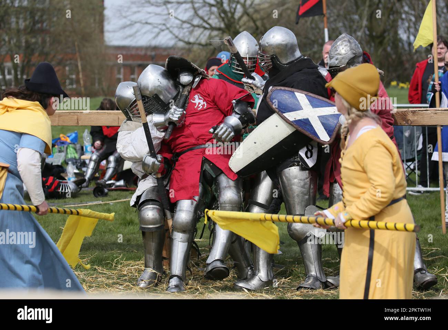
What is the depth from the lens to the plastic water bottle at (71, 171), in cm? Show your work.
Edges: (70, 161), (71, 181)
Actual span across the line of sight ≈ 37.8 cm
Span in pixels = √((71 - 70)² + (181 - 161)²) = 20 px
Focal length ≈ 570 px
Depth = focal length × actual span / span in pixels = 570 × 37.8 / 20 = 1077.3 cm
